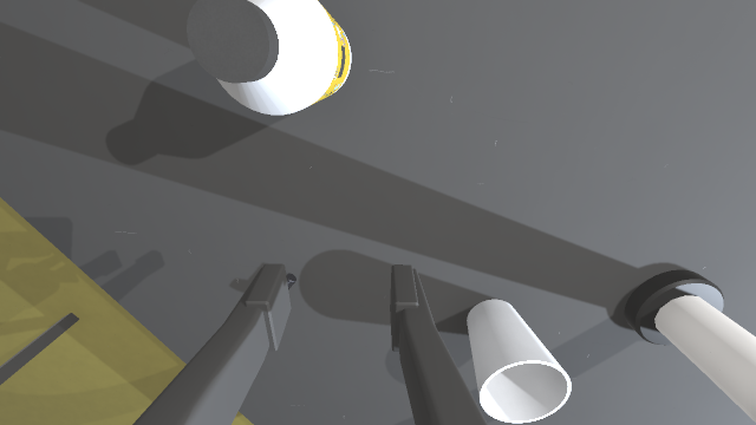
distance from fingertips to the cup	0.257 m
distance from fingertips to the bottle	0.094 m
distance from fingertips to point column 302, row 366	0.369 m
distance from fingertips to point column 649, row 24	0.328 m
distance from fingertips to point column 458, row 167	0.238 m
